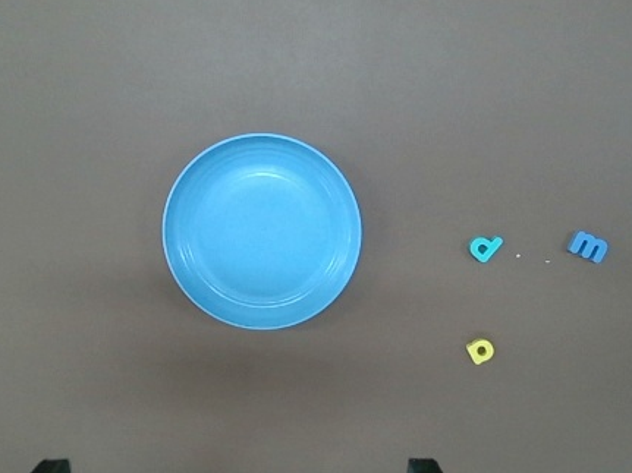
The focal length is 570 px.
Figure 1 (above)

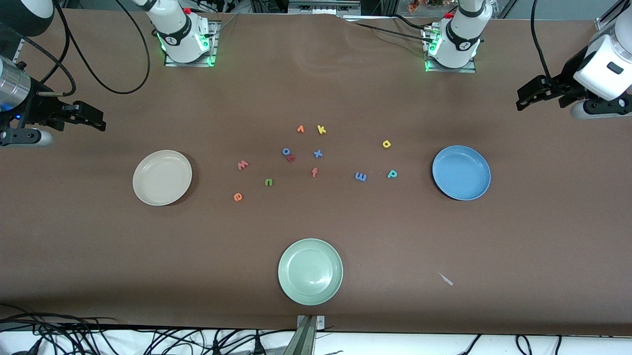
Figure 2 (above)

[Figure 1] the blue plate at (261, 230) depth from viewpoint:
58.2 cm
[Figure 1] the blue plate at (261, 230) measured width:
19.8 cm
